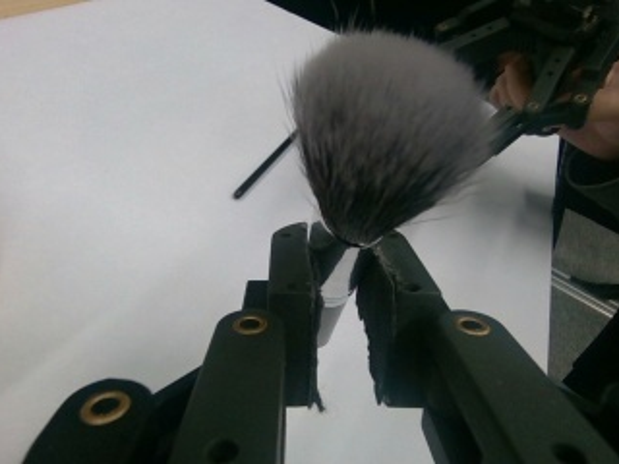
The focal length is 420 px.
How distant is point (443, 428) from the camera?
0.068 meters

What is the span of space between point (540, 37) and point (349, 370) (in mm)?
231

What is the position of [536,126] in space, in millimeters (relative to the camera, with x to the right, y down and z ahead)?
(130, -60, 243)

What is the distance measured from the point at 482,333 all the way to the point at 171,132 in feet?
0.974

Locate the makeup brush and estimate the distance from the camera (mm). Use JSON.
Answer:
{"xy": [385, 136], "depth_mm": 65}

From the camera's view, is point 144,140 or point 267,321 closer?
point 267,321

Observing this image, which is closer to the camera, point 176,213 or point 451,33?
point 176,213

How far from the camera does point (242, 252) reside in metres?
0.258

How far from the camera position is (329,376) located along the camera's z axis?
21.9 cm

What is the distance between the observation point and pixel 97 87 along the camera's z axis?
0.329 meters

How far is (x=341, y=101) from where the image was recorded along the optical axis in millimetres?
67

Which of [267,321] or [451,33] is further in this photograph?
[451,33]

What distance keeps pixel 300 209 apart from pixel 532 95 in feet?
0.518

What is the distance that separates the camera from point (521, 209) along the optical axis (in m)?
0.383

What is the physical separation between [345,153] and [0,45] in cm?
39.5

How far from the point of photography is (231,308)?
0.229 meters

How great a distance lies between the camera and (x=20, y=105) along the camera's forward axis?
0.291 metres

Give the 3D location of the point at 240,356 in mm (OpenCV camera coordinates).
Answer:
(-10, 19, 63)
